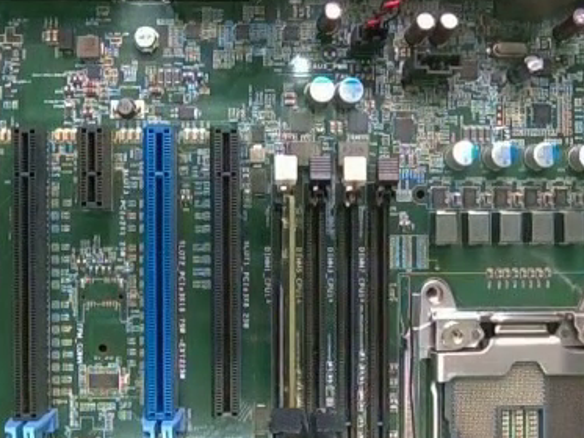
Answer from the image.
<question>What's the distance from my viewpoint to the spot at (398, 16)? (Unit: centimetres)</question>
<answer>20.1 cm</answer>
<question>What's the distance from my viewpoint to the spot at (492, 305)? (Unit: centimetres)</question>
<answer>20.4 cm</answer>
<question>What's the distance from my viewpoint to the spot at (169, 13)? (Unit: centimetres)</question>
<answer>19.7 cm</answer>
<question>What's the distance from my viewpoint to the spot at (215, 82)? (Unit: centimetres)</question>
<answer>19.8 cm</answer>
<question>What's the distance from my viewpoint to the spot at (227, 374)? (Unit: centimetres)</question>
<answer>19.4 cm</answer>
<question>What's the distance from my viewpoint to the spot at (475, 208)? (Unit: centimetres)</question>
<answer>20.2 cm</answer>
